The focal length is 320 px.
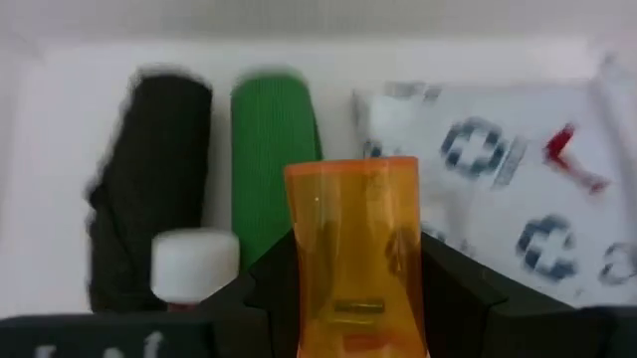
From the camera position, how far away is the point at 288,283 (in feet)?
0.24

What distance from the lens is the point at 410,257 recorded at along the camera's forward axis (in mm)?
81

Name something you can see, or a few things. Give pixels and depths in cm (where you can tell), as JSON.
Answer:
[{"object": "green-white box", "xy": [274, 149]}, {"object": "patterned flat packet", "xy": [498, 170]}, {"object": "orange bottle", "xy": [354, 234], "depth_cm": 7.8}]

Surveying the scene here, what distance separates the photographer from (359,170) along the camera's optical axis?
0.255 feet

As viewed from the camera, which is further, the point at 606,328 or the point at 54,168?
the point at 54,168

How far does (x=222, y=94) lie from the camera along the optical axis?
186mm

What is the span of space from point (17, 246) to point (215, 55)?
14.2 centimetres

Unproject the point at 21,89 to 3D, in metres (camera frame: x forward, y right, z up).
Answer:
(0.178, -0.167, 0.052)

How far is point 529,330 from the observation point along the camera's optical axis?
1.92 inches

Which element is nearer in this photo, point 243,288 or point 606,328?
point 606,328

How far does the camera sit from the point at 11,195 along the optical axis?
6.40 inches

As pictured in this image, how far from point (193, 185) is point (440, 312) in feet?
0.39

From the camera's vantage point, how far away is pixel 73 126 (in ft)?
0.57

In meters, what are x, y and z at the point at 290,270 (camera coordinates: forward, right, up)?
(0.076, -0.007, -0.021)

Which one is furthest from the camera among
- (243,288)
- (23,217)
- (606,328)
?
(23,217)

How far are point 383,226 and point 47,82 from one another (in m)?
0.21

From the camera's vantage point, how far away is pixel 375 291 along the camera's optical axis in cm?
7.9

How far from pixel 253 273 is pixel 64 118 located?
0.559ft
